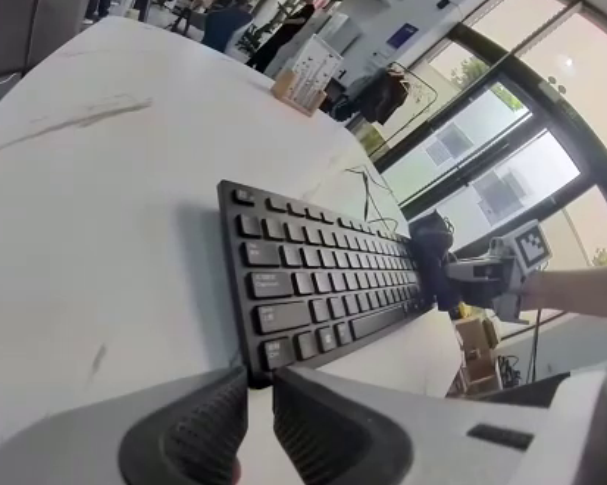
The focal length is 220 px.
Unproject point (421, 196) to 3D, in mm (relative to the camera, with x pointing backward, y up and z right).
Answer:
(-2748, 591, 1494)

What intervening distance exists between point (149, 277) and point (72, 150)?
0.10 metres

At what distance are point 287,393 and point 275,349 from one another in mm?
26

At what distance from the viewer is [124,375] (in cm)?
6.3

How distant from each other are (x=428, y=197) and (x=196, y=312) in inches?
122.16

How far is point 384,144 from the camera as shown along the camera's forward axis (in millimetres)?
3120

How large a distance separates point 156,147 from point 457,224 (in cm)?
301.0

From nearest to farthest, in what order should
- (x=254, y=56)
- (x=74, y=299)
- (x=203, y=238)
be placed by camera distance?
1. (x=74, y=299)
2. (x=203, y=238)
3. (x=254, y=56)

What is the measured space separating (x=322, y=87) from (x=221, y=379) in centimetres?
54.1

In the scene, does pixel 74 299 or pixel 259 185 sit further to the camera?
pixel 259 185

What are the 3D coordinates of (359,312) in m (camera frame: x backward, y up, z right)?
(-0.175, -0.055, 0.046)

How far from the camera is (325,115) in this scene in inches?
23.94

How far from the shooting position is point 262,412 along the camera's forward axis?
3.76 inches

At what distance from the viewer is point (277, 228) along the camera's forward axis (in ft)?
0.48

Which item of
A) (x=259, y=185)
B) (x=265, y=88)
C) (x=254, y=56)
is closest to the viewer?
(x=259, y=185)

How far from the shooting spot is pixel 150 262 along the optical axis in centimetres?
9.8

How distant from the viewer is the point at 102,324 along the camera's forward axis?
6.7 centimetres

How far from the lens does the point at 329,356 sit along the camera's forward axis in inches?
5.24

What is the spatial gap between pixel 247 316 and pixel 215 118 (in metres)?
0.22

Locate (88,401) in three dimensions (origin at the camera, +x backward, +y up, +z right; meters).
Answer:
(-0.048, -0.062, -0.081)

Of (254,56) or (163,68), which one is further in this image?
(254,56)

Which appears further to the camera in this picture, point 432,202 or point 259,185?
point 432,202

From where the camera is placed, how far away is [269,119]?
316 millimetres
